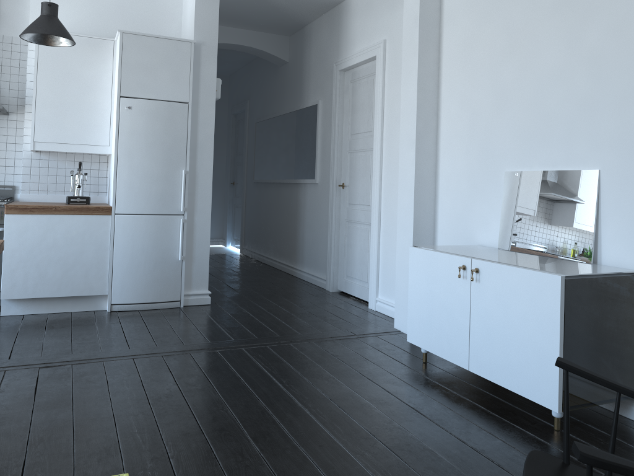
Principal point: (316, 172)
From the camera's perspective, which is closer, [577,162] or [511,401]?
[511,401]

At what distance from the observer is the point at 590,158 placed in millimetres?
2989

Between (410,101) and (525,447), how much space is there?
2583 mm

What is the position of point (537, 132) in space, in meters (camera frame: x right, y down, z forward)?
(1.35, -0.24, 3.34)

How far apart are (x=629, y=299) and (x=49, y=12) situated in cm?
893

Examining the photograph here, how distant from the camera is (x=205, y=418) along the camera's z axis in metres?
2.54

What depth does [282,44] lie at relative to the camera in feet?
23.7

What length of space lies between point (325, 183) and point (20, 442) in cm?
415

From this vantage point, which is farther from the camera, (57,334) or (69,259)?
(69,259)

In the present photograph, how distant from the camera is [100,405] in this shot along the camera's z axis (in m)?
2.66

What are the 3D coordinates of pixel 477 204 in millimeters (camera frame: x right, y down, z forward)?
(1118, 222, 3795)

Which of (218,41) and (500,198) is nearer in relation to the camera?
(500,198)

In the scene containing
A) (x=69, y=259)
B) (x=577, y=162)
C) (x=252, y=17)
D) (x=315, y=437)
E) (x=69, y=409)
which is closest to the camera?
(x=315, y=437)

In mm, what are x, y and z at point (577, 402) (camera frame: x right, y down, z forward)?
(3878, 3416, 8120)

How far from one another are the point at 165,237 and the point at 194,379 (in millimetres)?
1891

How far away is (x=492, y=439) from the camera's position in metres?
2.42

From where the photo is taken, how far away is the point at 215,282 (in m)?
6.07

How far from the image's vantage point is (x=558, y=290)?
246 cm

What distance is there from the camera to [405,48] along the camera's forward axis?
434 centimetres

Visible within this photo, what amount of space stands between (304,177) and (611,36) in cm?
410

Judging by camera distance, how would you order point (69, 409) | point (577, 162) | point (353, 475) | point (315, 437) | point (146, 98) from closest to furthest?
point (353, 475)
point (315, 437)
point (69, 409)
point (577, 162)
point (146, 98)

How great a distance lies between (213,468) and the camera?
2.09 m

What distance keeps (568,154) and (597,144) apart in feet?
0.62
